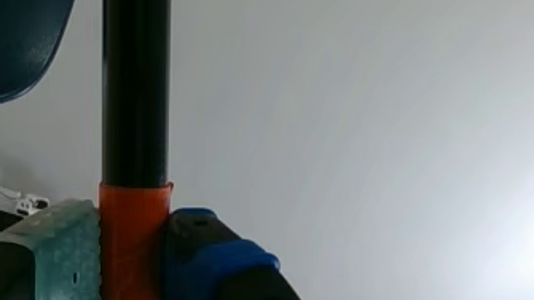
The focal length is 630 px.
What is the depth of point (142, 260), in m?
0.12
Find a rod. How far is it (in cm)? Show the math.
Pixel: (136, 40)
Opposite edges: (99, 213), (166, 214)
Apparent size = sqrt((166 - 99)**2 + (214 - 213)**2) = 67 px
Physical size ~ 1.3 cm
Depth = focal length * physical size / apparent size = 630 * 1.3 / 67 = 12.2 cm
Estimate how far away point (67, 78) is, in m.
1.50
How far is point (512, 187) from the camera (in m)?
1.49
